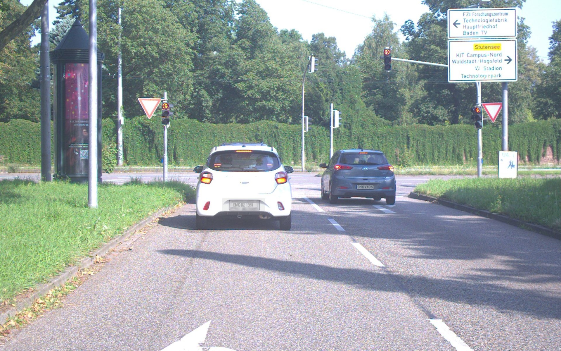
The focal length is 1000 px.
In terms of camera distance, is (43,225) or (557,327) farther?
(43,225)

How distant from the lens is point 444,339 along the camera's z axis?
25.9 feet

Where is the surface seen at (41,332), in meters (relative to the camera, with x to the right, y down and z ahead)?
(-1.90, 1.28, 8.02)

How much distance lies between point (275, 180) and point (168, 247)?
3090 mm

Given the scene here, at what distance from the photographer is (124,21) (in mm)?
71586

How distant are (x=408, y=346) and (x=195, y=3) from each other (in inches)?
2709

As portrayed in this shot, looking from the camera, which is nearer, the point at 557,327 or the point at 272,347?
the point at 272,347

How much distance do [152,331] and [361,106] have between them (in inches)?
2487

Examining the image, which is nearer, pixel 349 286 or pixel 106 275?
pixel 349 286

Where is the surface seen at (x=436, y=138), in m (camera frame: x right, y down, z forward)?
(11.25, -2.34, 71.10)

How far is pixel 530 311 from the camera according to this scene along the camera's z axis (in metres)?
9.30

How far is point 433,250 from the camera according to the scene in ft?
47.9

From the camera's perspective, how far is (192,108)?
2986 inches

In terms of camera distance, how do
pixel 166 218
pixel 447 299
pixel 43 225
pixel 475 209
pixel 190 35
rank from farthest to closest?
pixel 190 35
pixel 475 209
pixel 166 218
pixel 43 225
pixel 447 299

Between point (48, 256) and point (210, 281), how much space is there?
5.94ft

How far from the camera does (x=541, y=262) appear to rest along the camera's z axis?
43.5 ft

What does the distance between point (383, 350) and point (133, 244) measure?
8.09m

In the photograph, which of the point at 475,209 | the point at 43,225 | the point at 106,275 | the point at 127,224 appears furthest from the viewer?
the point at 475,209

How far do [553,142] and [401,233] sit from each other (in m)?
58.1

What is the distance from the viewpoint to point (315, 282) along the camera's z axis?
11.2m

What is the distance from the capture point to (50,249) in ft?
38.0

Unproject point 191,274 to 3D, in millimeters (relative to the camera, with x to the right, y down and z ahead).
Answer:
(-1025, 1193, 11740)

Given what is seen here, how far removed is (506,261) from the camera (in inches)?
521
